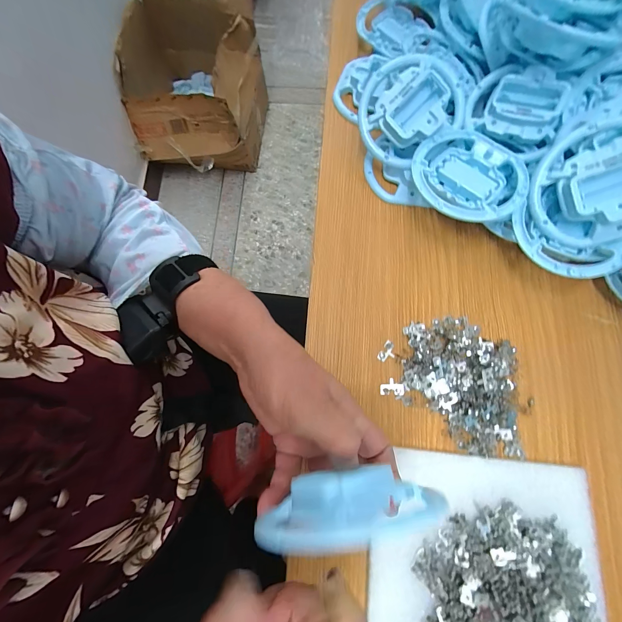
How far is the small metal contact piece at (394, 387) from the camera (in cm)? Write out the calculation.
Endpoints: (379, 389), (405, 389)
Real span ≈ 2.4 cm
Span in the image = 405 - 379 = 26 px
Focal length ≈ 290 px
Depth = focal length × real span / span in the image = 290 × 2.4 / 26 = 26.8 cm
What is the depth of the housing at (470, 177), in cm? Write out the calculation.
Endpoints: (412, 177), (528, 177)
Real span ≈ 11.2 cm
Span in the image = 528 - 412 = 116 px
Depth = focal length × real span / span in the image = 290 × 11.2 / 116 = 28.0 cm
